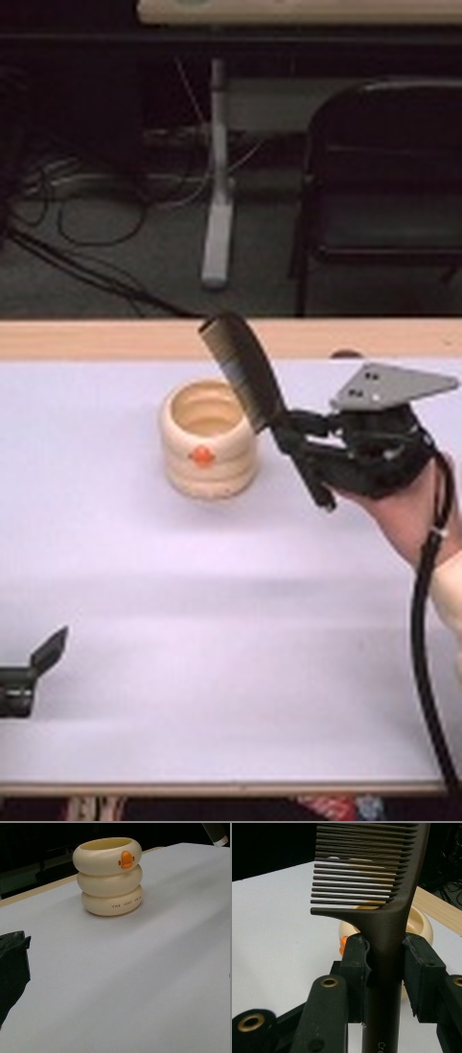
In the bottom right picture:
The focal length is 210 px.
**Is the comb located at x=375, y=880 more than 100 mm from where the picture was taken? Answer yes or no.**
No.

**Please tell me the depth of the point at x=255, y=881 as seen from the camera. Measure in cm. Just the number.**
48.3

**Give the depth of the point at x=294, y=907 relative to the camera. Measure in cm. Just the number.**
41.0

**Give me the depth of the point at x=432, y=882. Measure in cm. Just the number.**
156.3

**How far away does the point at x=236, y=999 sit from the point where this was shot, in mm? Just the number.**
271

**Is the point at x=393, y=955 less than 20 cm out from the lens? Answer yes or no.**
Yes.

